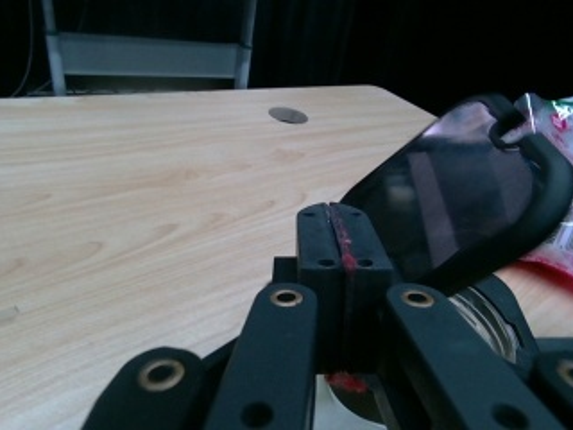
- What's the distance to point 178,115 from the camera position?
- About 0.417 m.
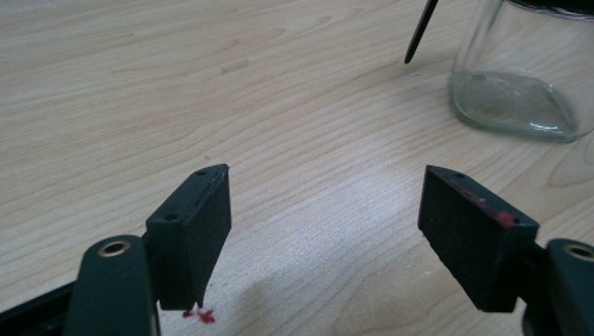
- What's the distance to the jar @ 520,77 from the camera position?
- About 0.150 m.
